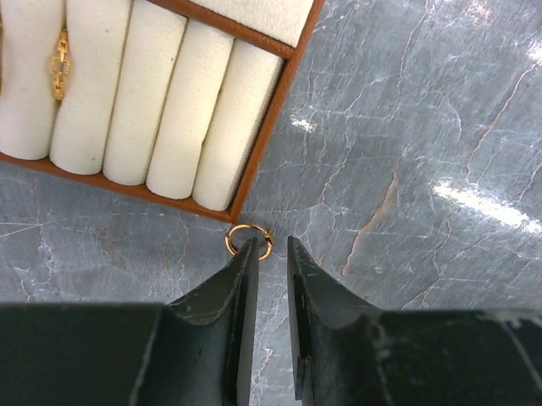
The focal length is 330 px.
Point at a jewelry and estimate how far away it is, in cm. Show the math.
Location: (59, 61)
Endpoints: (60, 34), (60, 100)
Apparent span = 100 - 34 = 66 px
True span ≈ 1.8 cm
Depth = focal length × true span / apparent span = 330 × 1.8 / 66 = 9.0 cm
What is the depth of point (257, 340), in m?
0.190
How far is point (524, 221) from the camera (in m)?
0.167
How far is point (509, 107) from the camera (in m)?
0.136
